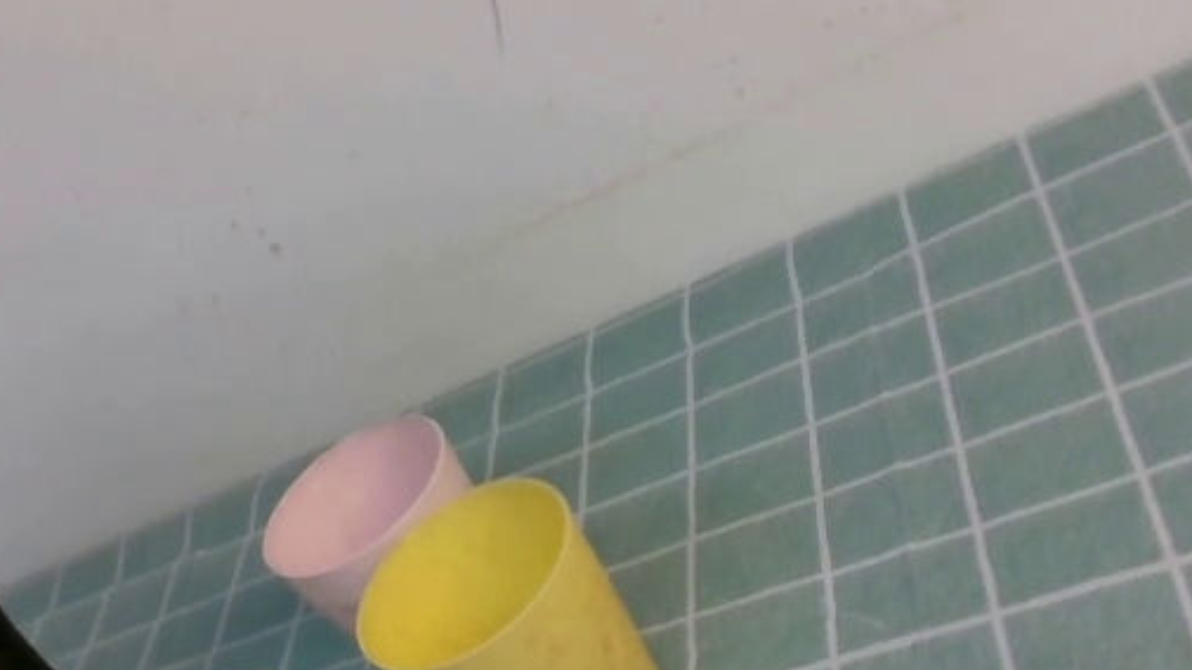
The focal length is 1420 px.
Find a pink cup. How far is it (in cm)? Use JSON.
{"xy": [388, 473], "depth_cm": 56.4}
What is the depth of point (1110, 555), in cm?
43.6
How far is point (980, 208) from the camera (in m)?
0.59
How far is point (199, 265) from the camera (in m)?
0.70
